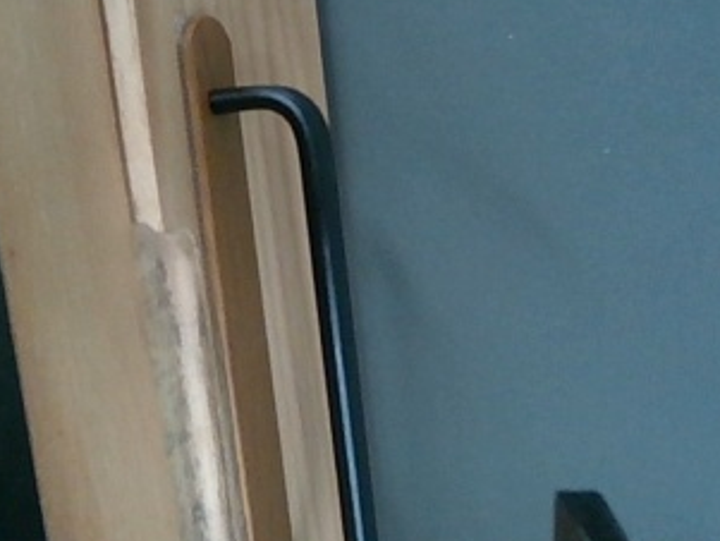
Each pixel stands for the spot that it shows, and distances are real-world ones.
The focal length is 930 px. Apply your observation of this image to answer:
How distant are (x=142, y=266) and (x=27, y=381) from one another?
0.057 meters

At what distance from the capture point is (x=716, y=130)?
1.145 feet

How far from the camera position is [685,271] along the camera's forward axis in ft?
1.193

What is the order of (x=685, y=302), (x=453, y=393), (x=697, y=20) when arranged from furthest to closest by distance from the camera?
(x=453, y=393), (x=685, y=302), (x=697, y=20)

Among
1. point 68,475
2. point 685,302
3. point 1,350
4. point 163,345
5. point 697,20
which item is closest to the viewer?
point 1,350

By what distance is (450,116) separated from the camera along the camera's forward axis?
0.375m

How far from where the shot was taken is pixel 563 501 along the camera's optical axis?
0.137 metres

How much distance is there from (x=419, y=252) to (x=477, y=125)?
59 mm

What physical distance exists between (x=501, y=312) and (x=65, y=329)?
21.9cm

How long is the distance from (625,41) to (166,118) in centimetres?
19.4

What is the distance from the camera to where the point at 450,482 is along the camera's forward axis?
0.410m

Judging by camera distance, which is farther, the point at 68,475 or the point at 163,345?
the point at 163,345

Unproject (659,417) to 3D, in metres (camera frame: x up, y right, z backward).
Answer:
(-0.058, 0.120, -0.379)

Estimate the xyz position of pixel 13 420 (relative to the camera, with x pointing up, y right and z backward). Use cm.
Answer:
(-2.1, -5.0, -13.3)

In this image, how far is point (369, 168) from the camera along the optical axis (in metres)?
0.389

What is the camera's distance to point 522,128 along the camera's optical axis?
0.368 m

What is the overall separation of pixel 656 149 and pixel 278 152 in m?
0.151

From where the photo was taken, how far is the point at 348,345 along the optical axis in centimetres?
27.1

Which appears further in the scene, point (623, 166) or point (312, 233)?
point (623, 166)

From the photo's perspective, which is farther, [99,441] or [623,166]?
[623,166]

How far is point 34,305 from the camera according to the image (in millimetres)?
197

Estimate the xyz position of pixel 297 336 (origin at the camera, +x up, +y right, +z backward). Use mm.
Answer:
(-22, -21, -313)

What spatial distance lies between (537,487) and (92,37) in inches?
10.63
